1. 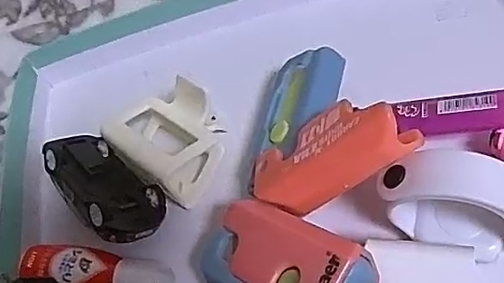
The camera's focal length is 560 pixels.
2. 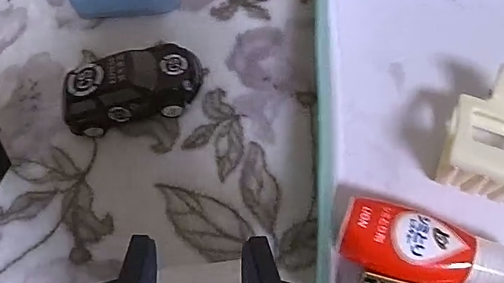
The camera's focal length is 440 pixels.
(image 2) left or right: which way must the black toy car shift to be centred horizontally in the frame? right
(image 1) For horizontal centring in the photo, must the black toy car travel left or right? right
